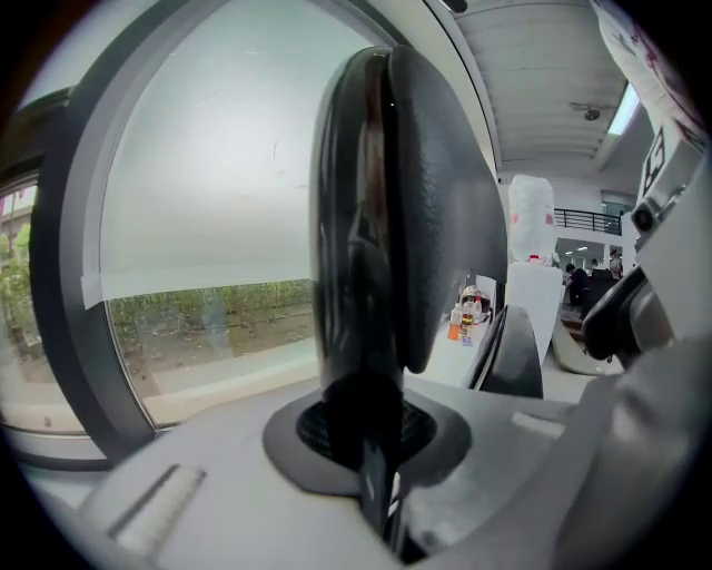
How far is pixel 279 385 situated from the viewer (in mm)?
382

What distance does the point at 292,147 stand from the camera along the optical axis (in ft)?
1.026

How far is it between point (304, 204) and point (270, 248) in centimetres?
13.2

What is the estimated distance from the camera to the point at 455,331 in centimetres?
85.9

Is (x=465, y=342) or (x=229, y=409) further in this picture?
(x=465, y=342)

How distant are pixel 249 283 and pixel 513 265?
1.049 m

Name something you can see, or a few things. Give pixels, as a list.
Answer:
- black backrest (389, 199)

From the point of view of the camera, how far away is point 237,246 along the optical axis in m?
0.279

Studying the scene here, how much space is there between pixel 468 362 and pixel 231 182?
0.971m

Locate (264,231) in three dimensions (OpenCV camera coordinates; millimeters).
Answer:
(-193, -111, 311)

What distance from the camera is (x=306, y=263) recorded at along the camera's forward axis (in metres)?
0.391

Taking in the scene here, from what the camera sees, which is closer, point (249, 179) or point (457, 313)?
point (249, 179)

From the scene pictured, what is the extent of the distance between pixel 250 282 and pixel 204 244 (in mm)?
115

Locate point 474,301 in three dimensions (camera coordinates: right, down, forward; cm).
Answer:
(77.9, 10.9, 99.5)

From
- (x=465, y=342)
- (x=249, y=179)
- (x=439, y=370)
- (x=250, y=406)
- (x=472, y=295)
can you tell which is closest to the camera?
(x=249, y=179)

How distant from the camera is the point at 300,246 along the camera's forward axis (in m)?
0.375

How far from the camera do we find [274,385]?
0.373m

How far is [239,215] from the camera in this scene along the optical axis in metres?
0.272
